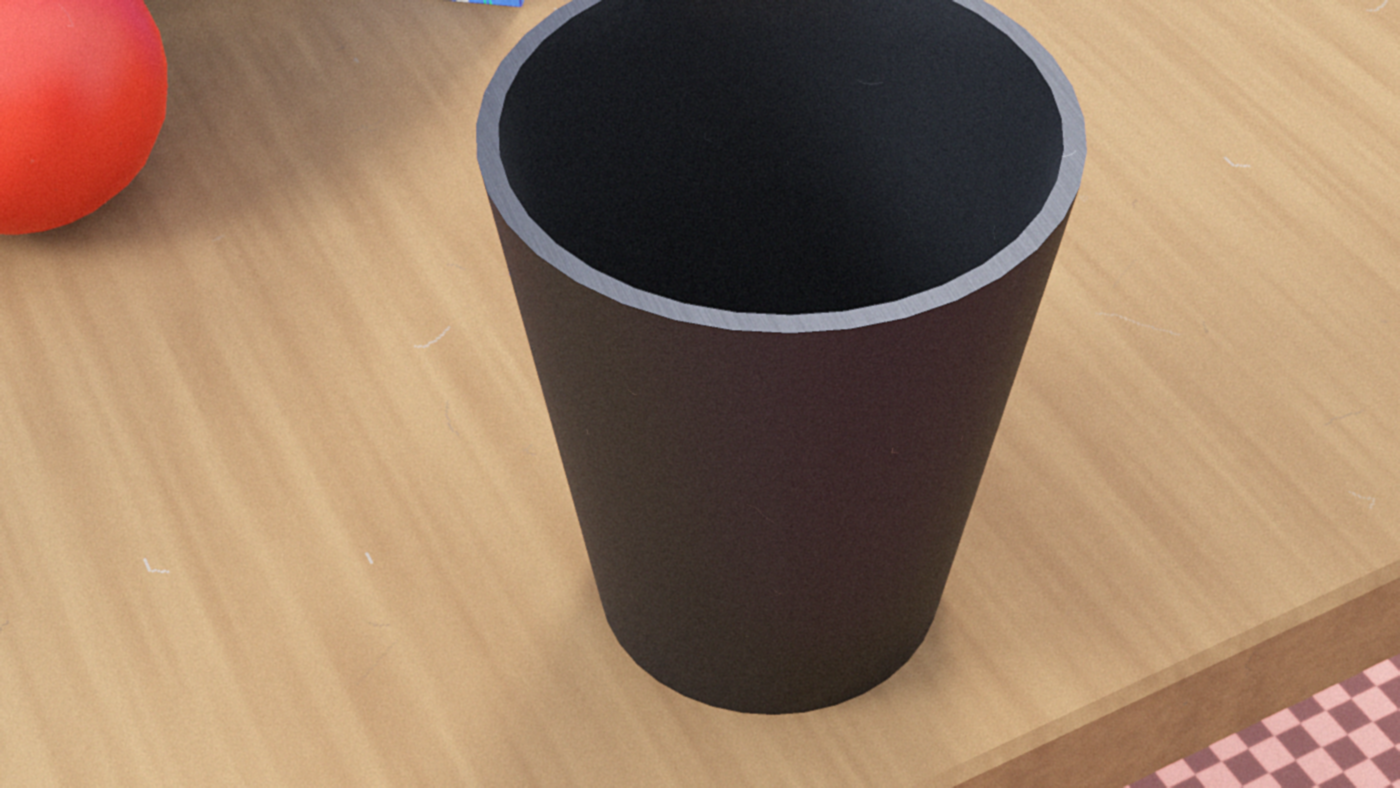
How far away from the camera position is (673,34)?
0.302 meters

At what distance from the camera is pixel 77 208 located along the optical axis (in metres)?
0.386

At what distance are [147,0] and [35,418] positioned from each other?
5.11 inches

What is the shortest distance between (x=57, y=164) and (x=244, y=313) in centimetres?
4.3

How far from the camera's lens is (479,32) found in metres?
0.448

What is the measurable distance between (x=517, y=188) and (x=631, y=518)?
49mm

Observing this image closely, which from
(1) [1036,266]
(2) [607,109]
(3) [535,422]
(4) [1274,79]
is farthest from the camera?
(4) [1274,79]

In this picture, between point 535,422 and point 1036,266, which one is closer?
point 1036,266

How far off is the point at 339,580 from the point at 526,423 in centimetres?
4.6

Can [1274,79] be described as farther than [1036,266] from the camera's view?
Yes

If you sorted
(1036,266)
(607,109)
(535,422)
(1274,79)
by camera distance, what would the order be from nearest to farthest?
1. (1036,266)
2. (607,109)
3. (535,422)
4. (1274,79)

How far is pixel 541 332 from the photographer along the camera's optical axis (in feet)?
0.889

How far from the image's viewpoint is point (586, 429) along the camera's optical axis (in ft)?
0.914

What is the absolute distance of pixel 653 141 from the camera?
311mm

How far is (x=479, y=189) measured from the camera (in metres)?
0.410

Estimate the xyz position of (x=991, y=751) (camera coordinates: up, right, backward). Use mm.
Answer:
(-55, 45, -315)

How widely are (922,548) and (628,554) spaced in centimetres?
4.3

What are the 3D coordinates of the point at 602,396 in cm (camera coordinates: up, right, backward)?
(0.0, -1.3, -26.7)

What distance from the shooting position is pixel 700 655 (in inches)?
12.18

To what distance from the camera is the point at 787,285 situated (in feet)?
1.094

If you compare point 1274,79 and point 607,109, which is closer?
point 607,109

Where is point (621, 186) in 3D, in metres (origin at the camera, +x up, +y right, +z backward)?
(0.032, -0.012, -0.311)

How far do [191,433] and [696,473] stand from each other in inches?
5.12
